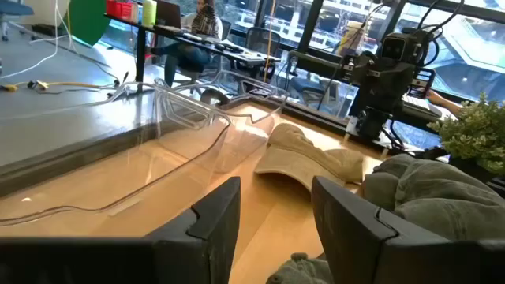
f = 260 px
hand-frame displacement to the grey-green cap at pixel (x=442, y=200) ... right: 0.216 meters / down: 0.113 meters / forward: 0.169 meters
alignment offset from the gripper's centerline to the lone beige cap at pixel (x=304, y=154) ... right: 0.073 meters / down: 0.109 meters
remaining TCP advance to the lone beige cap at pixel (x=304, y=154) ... 0.309 meters
